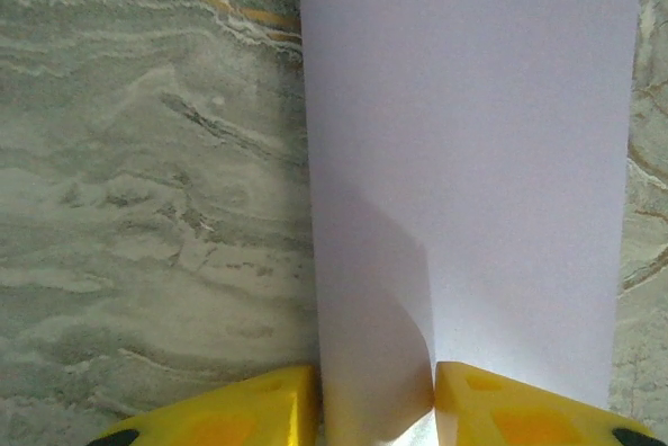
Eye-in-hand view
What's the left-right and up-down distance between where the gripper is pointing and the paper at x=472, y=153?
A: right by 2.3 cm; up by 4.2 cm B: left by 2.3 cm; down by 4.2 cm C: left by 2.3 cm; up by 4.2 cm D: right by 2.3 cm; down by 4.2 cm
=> A
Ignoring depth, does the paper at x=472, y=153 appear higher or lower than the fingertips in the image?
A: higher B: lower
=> A
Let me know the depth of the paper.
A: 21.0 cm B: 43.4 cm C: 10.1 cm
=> C
